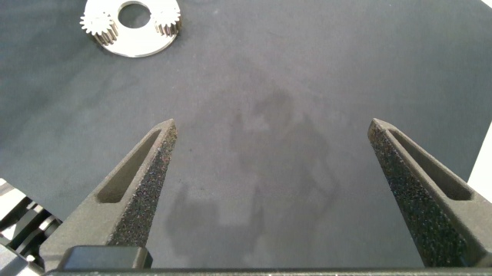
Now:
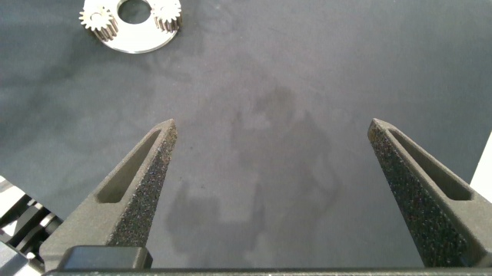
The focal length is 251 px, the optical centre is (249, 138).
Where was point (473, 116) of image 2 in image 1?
[469, 117]
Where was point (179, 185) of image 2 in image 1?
[178, 187]
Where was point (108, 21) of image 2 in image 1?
[109, 26]
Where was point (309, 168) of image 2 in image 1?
[307, 169]
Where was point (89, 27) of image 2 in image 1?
[90, 32]
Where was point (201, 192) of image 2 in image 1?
[201, 194]
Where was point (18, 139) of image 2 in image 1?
[19, 142]
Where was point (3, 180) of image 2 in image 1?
[4, 183]
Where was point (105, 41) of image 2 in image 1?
[106, 45]
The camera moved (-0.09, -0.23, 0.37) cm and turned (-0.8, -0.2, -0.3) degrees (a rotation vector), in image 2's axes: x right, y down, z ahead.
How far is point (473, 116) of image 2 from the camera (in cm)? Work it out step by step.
In image 1: (469, 117)
Lens distortion: small
Without the rotation = (469, 117) rotated by (0.8, 0.2, 0.3) degrees = (471, 115)
Parallax in x = 471 - 473 = -2 px, too small to triangulate
Depth ≈ 45.2 cm
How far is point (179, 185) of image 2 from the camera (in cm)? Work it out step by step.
In image 1: (178, 187)
Lens distortion: small
Without the rotation = (178, 187) rotated by (0.8, 0.2, 0.3) degrees = (179, 183)
Parallax in y = 183 - 185 = -2 px, too small to triangulate
Depth ≈ 34.6 cm
